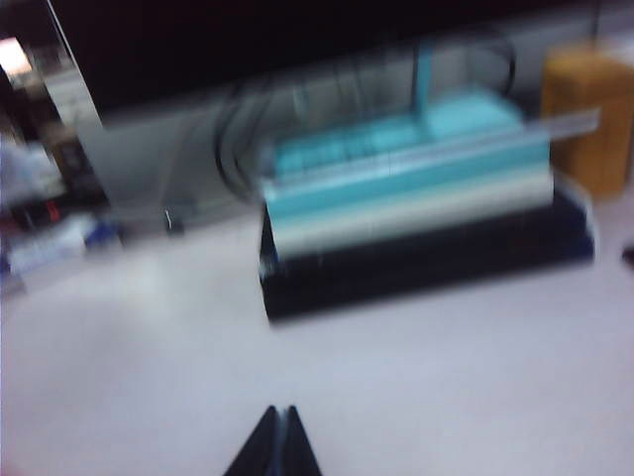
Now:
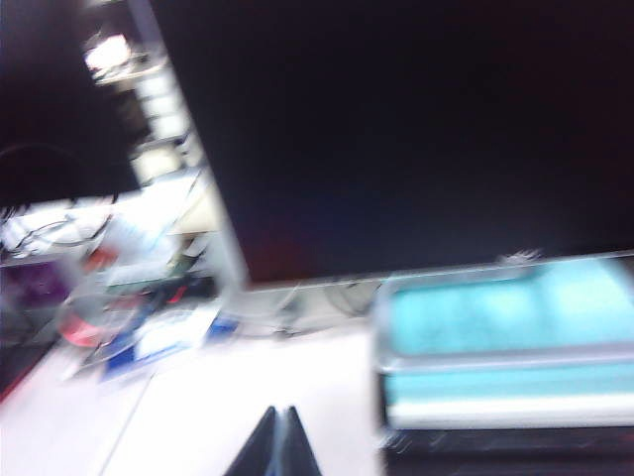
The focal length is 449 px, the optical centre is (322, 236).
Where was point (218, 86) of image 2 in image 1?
out of view
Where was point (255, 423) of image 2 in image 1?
[139, 300]
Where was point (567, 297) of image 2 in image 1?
[445, 122]
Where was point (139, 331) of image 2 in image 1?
[13, 249]
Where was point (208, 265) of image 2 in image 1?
[93, 176]
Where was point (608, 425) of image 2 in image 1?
[489, 214]
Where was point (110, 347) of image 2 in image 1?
out of view
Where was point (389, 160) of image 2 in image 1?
out of view
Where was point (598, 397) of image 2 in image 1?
[476, 187]
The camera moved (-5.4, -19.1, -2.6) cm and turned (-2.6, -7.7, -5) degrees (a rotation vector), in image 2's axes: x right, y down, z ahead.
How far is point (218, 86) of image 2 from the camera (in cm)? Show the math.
Match in image 1: out of view, so can't triangulate
Depth ~ 34.4 cm
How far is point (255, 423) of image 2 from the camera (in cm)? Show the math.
Match in image 1: (139, 300)
Lens distortion: small
Corrected for the turn = (139, 300) rotated by (2.6, 7.7, 5) degrees = (203, 264)
Disparity in y = 264 - 423 = -159 px
Pixels from centre = 264 - 236 = 28 px
Depth = (focal length * move down - pixels from centre * move ahead) / disparity = (449 * (-19.1) - 28 * (-2.6)) / (-159) = (-8575.9 - (-72.8)) / (-159) = -8503.1 / (-159) = 53.5 cm
